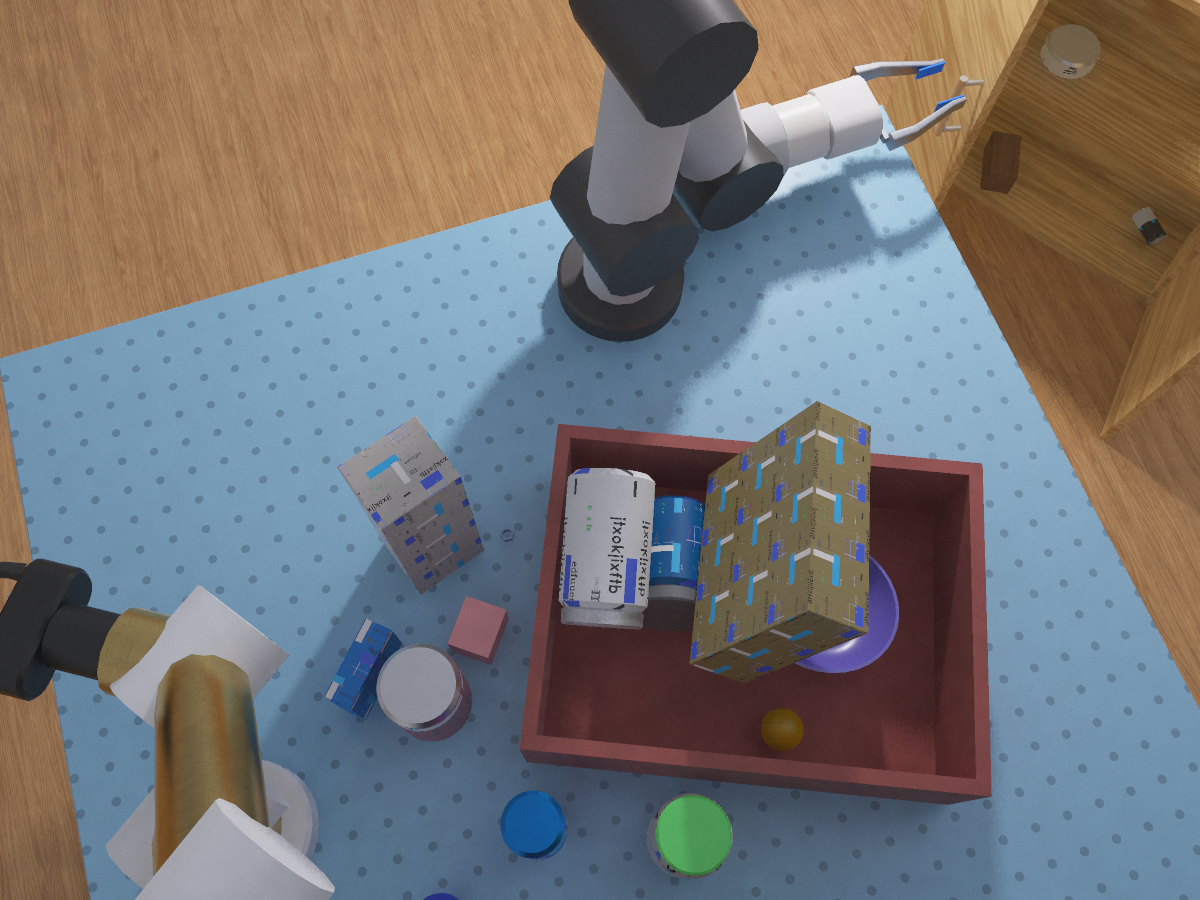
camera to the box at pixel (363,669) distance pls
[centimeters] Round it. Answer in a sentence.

In this image, the depth of the box at pixel (363,669) is roughly 101 cm.

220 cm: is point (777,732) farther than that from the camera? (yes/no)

No.

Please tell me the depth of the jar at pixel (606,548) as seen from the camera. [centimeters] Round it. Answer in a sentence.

From the lens, the jar at pixel (606,548) is about 96 cm away.

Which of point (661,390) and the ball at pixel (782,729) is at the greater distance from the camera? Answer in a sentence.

Of point (661,390) and the ball at pixel (782,729), the more distant from the viewpoint is point (661,390).

